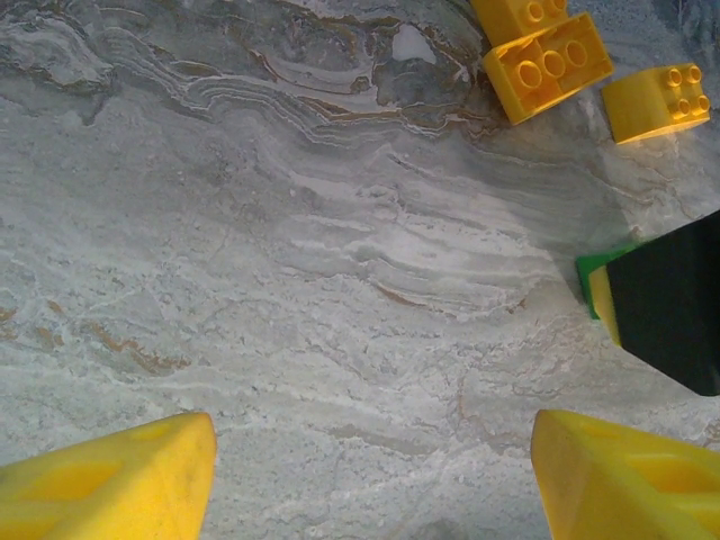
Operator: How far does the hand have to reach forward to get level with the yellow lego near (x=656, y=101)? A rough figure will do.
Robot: About 17cm, forward only.
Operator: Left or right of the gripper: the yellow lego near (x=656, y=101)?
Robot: The answer is right.
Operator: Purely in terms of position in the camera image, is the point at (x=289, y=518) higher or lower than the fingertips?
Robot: In the camera image, the point at (x=289, y=518) appears lower than the fingertips.
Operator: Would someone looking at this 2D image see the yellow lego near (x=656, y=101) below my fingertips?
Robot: No.
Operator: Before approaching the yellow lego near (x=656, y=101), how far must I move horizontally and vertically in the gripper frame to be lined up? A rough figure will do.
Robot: You'd move 15cm to the right and 5cm up.
